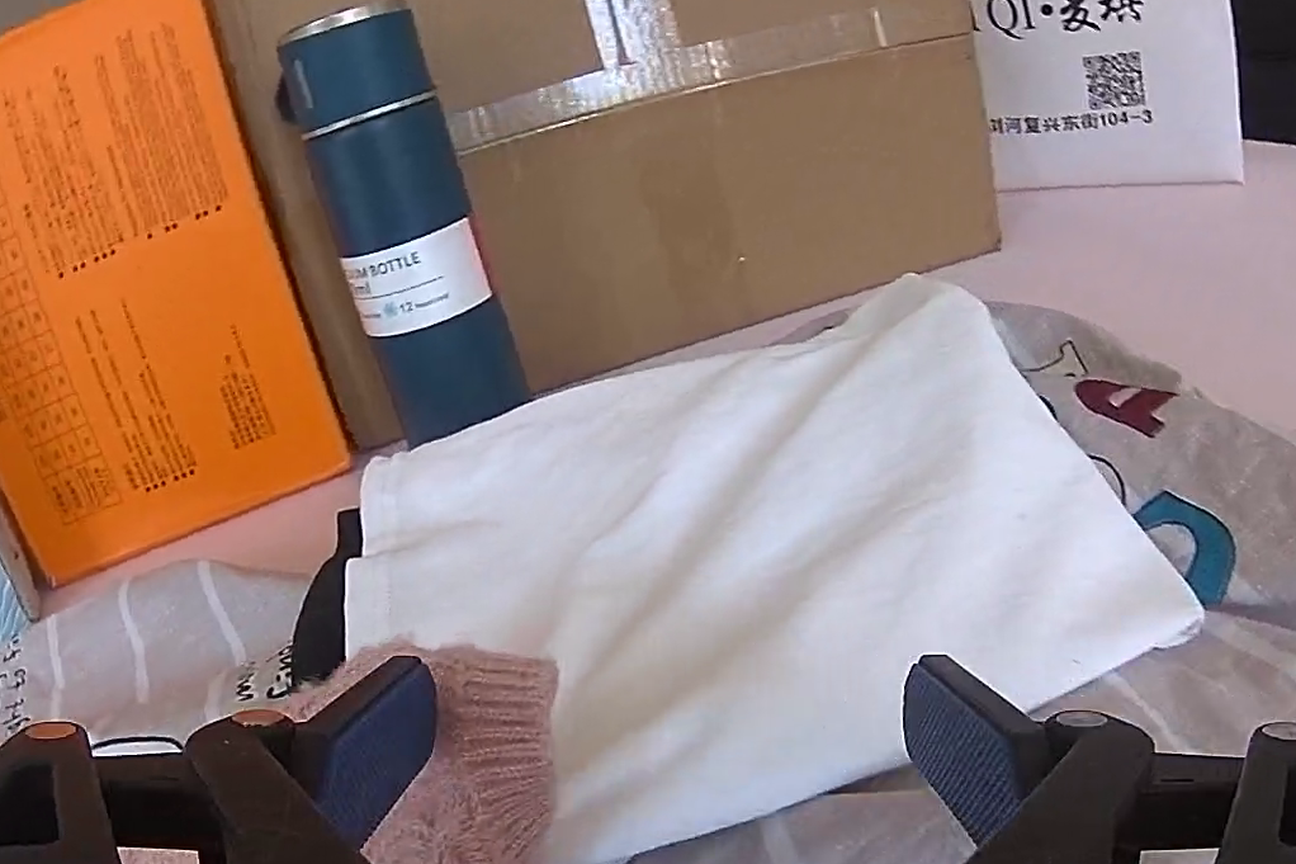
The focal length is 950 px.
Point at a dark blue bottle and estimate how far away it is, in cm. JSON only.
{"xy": [360, 89], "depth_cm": 35.8}
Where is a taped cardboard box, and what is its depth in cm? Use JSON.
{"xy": [705, 72], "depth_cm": 47.6}
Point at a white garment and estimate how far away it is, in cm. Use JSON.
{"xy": [733, 548], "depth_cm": 23.2}
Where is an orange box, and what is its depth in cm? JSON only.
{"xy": [85, 232], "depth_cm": 39.7}
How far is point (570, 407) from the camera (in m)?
0.338
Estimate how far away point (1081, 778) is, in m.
0.078
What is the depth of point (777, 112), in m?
0.495
